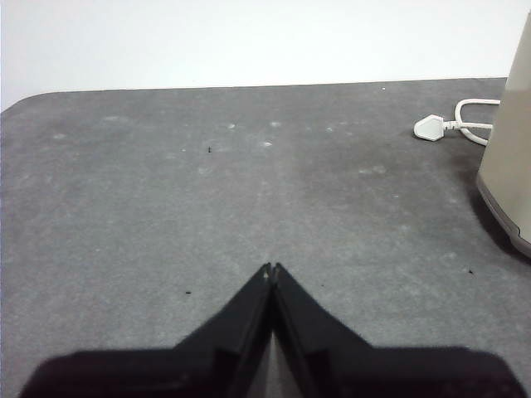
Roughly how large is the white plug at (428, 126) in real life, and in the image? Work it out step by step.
Physical size ≈ 3.7 cm
Opposite edges: (415, 123), (443, 130)
Size in pixels = √((443 − 415)² + (130 − 123)²) = 29 px
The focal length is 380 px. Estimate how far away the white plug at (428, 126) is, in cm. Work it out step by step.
Distance from the camera = focal length × physical size ÷ size in pixels = 380 × 3.7 ÷ 29 = 48.5 cm
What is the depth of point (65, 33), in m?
0.65
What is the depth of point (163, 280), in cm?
29.0
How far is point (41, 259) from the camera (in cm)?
31.1
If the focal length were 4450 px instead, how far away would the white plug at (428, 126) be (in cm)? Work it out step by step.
Distance from the camera = focal length × physical size ÷ size in pixels = 4450 × 3.7 ÷ 29 = 567.8 cm
